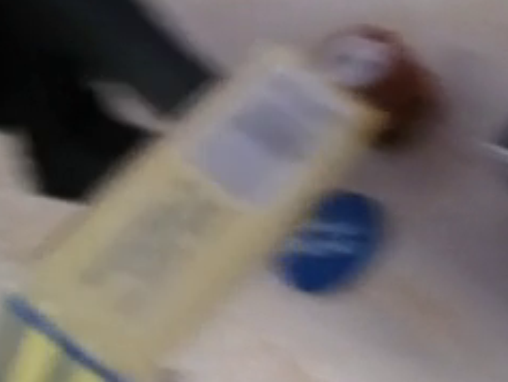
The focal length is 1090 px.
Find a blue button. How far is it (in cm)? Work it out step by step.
Position in the image: (335, 245)
Edge pixels: (298, 289), (372, 199)
Apparent span = √((372 − 298)² + (289 − 199)²) = 117 px
Physical span ≈ 4.7 cm
Distance from the camera = focal length × physical span / apparent span = 1090 × 4.7 / 117 = 43.8 cm
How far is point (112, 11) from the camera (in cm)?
19.2
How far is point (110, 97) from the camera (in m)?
0.23
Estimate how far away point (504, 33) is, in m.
0.46
